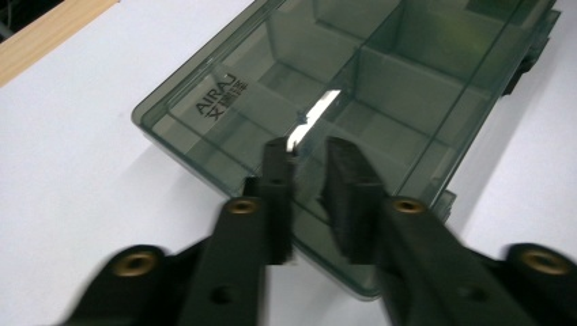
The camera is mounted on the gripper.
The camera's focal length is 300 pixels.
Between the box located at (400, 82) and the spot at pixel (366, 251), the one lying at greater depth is the box located at (400, 82).
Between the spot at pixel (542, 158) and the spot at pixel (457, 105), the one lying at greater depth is the spot at pixel (542, 158).
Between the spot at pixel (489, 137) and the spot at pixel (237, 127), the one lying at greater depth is the spot at pixel (489, 137).
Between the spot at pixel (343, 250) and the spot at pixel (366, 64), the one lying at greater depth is the spot at pixel (366, 64).
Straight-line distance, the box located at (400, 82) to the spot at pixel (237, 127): 8.6cm.
